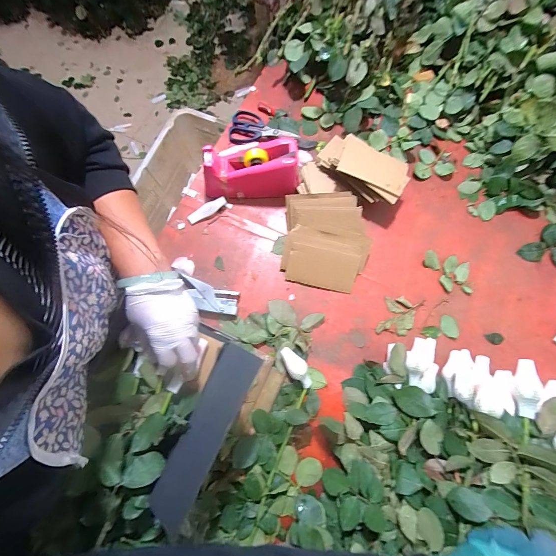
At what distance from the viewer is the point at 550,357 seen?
573 millimetres

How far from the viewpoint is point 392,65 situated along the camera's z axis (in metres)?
0.73

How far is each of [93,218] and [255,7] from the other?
1.69 meters

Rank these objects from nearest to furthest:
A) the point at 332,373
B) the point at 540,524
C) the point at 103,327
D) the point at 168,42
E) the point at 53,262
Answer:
the point at 53,262
the point at 103,327
the point at 540,524
the point at 332,373
the point at 168,42

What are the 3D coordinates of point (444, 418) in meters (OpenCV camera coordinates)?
(0.274, 0.231, 0.478)

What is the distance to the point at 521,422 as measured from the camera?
414mm

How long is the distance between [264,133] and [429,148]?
0.39m

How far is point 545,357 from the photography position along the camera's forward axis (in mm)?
573

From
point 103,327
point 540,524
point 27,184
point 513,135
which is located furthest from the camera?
point 513,135

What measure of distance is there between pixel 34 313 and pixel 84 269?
54 millimetres

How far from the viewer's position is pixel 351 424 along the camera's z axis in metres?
0.50

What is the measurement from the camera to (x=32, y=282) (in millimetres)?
236

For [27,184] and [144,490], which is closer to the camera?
[27,184]

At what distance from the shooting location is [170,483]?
1.120 ft

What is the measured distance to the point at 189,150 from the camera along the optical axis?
54.66 inches

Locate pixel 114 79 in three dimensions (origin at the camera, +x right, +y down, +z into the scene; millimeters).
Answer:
(-920, -1119, 1624)

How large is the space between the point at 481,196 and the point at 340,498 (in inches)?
26.65

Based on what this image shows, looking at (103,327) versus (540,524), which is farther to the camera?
(540,524)

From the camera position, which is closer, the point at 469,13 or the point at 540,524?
the point at 540,524

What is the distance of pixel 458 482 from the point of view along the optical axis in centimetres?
42.9

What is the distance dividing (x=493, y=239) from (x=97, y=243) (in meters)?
0.75

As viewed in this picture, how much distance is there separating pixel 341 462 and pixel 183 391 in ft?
0.99

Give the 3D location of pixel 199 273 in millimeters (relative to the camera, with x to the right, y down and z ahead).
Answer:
(-165, -10, 606)
